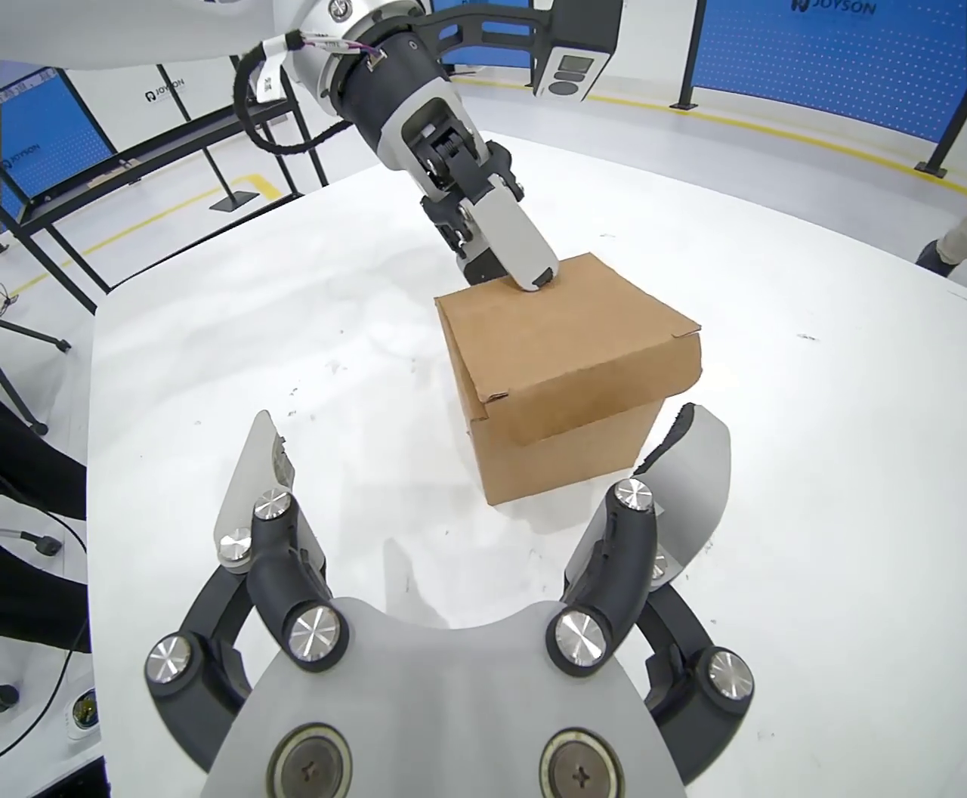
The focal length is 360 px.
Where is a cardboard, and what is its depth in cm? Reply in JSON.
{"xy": [565, 372], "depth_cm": 12.0}
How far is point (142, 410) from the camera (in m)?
0.285
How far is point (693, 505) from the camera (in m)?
0.071
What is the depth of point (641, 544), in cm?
6.7
